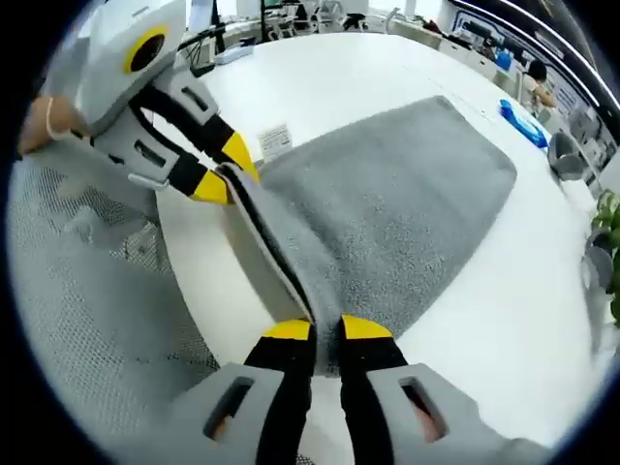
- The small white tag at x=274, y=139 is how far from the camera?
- 16.5 cm.
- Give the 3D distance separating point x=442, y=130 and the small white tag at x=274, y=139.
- About 20.6 cm, straight-line.
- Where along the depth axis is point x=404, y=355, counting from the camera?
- Estimated at 12.0 cm.
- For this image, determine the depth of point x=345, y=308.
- Approximately 12.6 cm.
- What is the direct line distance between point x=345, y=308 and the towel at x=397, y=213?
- About 8.4 cm.
